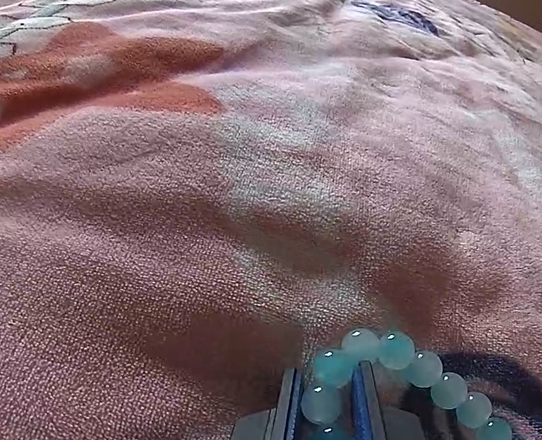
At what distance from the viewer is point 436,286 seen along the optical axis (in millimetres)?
144

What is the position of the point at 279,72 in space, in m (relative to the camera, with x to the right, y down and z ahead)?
(0.003, -0.094, 0.262)

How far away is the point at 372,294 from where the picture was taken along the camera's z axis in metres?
0.136

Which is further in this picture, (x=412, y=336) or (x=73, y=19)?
(x=73, y=19)

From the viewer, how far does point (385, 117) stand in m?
0.240

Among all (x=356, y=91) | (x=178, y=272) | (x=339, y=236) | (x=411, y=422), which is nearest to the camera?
(x=411, y=422)

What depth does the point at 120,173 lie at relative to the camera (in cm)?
14.9

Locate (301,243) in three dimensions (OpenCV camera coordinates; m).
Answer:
(0.010, 0.008, 0.143)

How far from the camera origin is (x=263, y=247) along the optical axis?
138 millimetres

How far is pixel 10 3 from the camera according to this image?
28.8cm

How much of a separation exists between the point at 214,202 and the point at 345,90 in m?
0.145

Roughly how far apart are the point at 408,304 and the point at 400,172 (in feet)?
0.246

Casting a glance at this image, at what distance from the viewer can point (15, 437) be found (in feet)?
0.261

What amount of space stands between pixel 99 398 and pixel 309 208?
3.78 inches

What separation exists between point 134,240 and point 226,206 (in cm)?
3.5

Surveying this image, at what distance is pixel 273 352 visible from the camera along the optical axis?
113 millimetres

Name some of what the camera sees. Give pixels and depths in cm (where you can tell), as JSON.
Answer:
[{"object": "light blue bead bracelet", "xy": [437, 389]}, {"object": "pink patterned blanket", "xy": [255, 189], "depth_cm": 15.7}]

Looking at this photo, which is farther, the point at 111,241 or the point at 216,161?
the point at 216,161
